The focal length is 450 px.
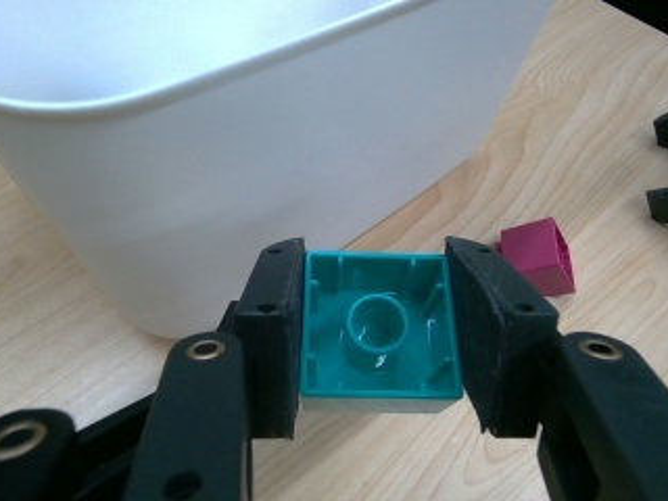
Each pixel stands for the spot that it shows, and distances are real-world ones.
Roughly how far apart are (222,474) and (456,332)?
0.06 meters

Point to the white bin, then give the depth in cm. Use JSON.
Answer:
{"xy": [232, 165], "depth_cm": 13.3}

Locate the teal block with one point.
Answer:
[380,330]

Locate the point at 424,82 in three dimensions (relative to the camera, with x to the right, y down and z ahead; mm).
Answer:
(35, -64, 173)

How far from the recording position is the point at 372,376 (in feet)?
0.31

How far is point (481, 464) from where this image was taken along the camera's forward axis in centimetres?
20.2

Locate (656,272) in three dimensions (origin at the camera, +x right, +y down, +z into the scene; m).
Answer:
(0.193, 0.013, 0.271)

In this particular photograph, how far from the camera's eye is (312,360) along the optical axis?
0.09m

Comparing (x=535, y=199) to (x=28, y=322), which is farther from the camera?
(x=535, y=199)

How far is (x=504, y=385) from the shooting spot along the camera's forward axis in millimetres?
76

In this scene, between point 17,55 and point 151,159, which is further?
point 17,55

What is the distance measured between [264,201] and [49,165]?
0.07 m

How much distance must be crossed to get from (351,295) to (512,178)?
232 millimetres

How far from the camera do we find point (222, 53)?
1.014ft

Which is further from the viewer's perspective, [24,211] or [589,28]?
[589,28]

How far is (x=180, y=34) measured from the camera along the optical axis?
281 millimetres

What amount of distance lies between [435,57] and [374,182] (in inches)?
2.54

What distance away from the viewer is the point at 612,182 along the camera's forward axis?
0.31 metres

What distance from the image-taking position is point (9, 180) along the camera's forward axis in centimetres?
26.3
